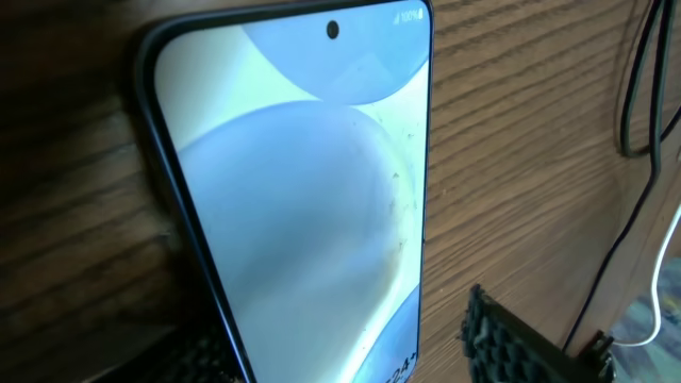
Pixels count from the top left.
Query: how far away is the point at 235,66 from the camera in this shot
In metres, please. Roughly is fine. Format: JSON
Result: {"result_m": 0.07}
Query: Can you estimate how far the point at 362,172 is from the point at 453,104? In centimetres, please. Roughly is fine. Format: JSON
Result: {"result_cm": 5}
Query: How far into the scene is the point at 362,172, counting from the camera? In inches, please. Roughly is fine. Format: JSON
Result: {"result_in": 4}
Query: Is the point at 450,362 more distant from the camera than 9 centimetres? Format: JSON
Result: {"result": true}
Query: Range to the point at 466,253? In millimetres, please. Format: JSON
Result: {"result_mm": 167}
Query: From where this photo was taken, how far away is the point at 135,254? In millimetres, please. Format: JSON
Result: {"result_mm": 76}
